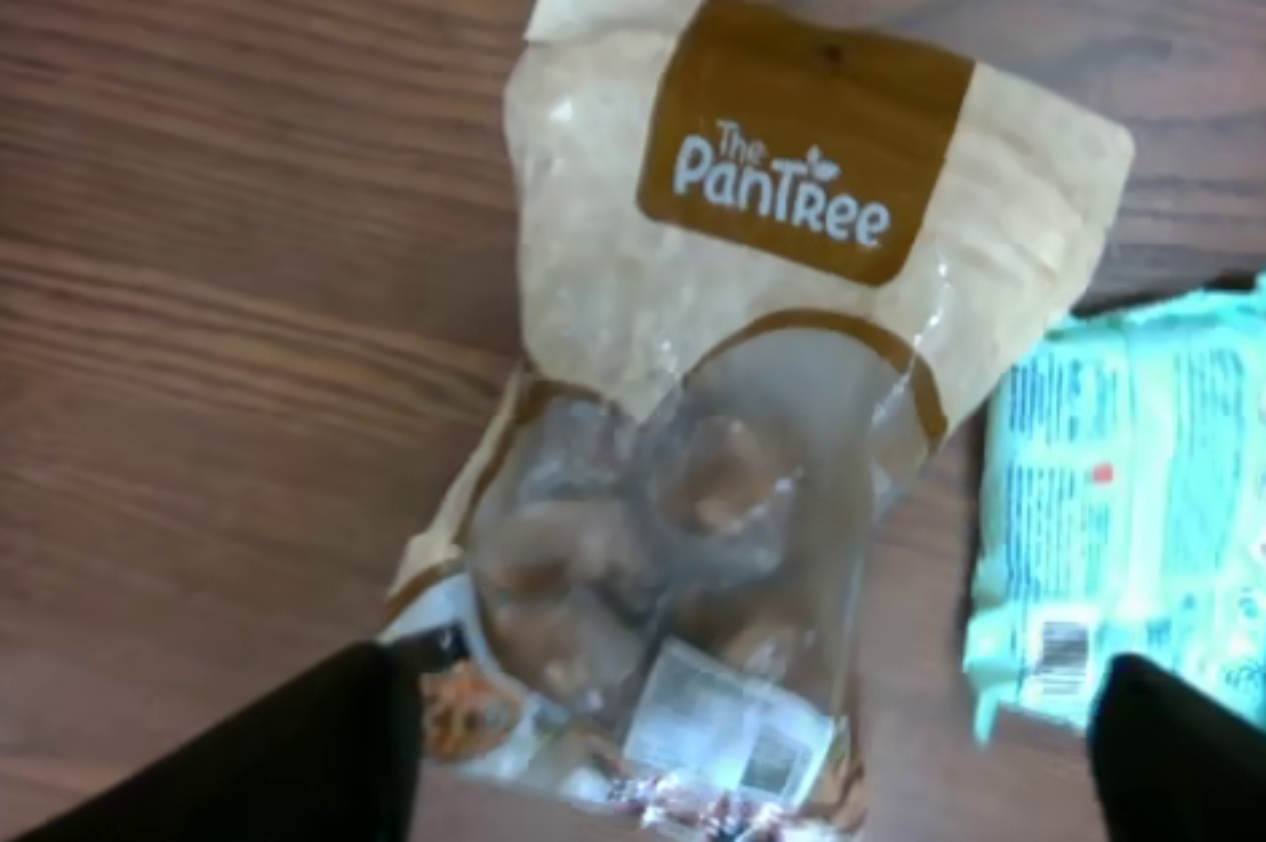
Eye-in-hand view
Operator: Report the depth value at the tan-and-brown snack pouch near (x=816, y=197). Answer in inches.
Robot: 7.9 in
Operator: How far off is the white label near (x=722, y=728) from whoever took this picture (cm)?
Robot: 22.2 cm
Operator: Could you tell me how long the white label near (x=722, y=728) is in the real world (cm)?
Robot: 4.8 cm
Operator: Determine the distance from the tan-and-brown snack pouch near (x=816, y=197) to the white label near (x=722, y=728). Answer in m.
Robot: 0.134 m
